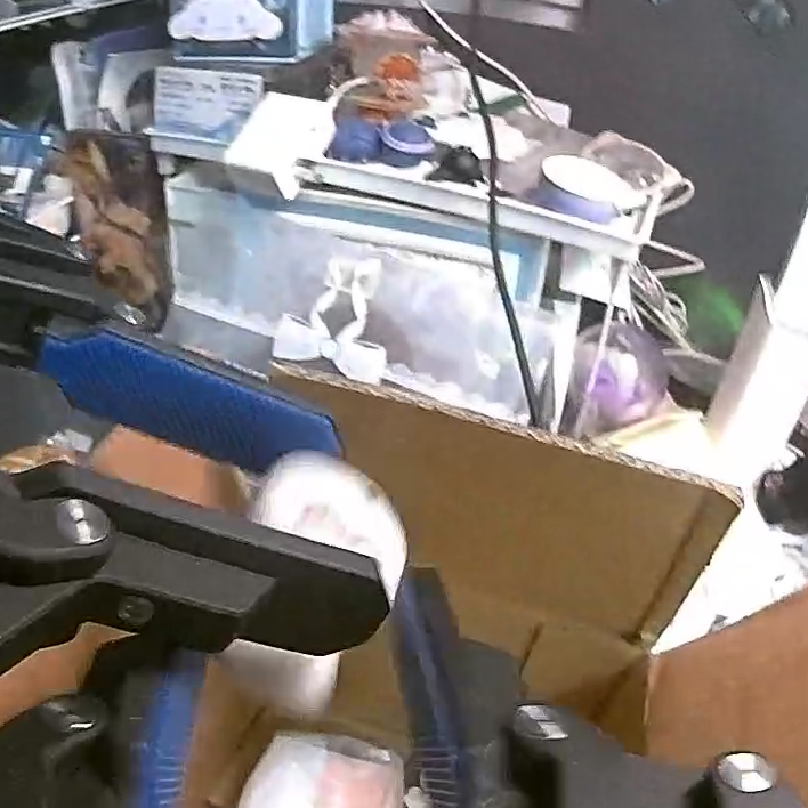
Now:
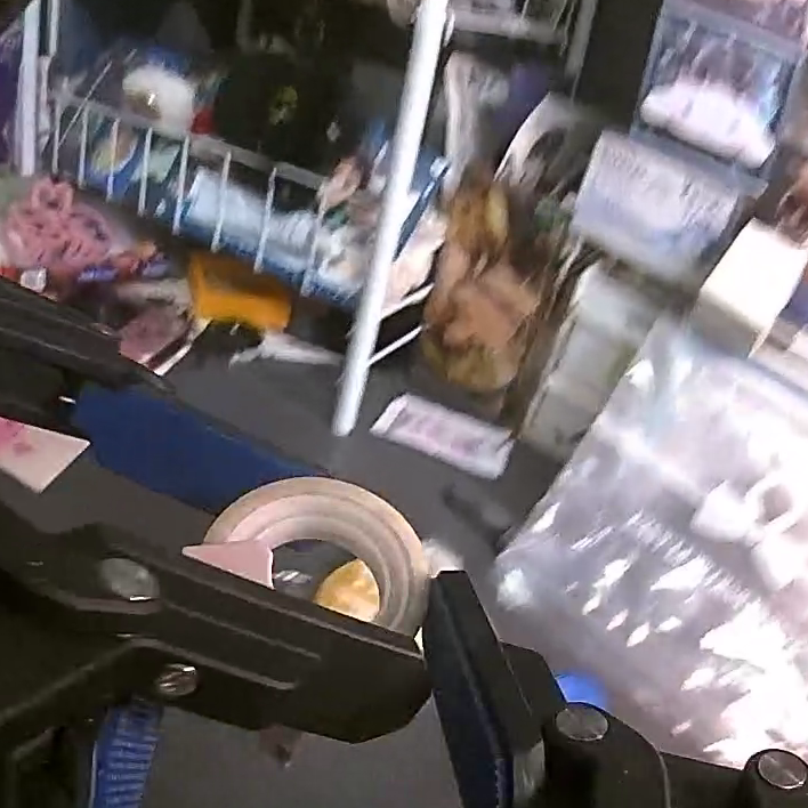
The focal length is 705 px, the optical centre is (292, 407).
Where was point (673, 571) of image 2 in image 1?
hidden
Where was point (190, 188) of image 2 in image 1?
out of view
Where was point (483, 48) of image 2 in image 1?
[86, 27]
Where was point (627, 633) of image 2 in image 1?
hidden
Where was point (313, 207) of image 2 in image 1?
out of view
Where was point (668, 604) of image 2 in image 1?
hidden
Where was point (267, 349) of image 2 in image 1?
out of view
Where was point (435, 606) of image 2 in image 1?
on the gripper
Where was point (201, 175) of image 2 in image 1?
out of view
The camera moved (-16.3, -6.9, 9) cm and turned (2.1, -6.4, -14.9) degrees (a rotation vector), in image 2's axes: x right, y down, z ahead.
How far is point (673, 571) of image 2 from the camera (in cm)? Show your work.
Match in image 1: hidden, so can't triangulate
Depth ≈ 30.8 cm
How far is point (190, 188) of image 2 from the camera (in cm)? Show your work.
Match in image 1: out of view, so can't triangulate
Depth ≈ 45.0 cm
